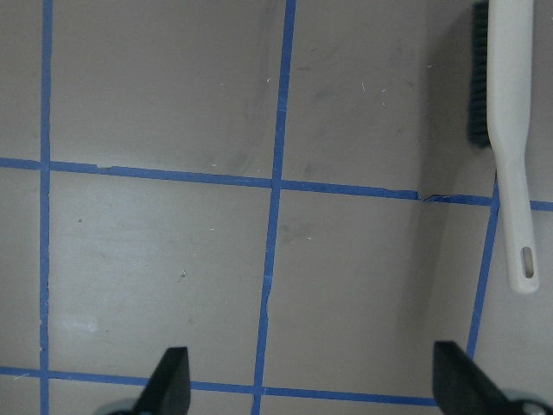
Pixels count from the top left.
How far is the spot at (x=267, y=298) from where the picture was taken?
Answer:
44.6 cm.
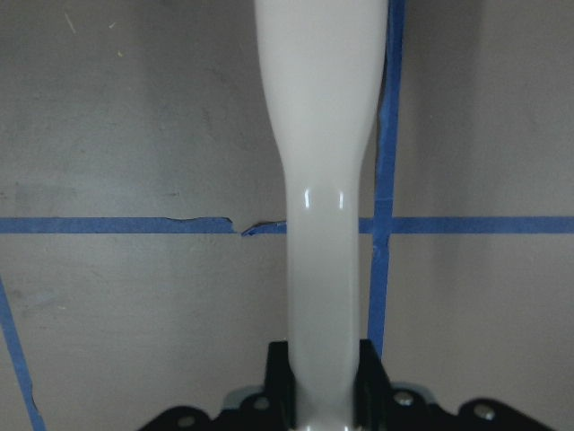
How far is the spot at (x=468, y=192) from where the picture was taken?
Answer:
22.1 cm.
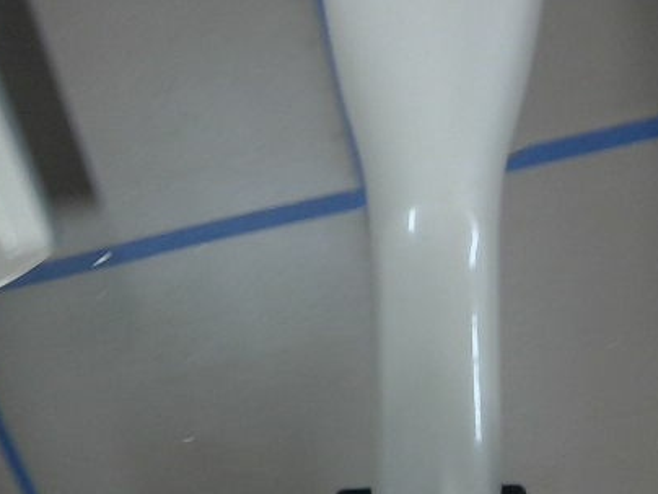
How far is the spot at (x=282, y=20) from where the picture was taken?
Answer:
32.7 cm.
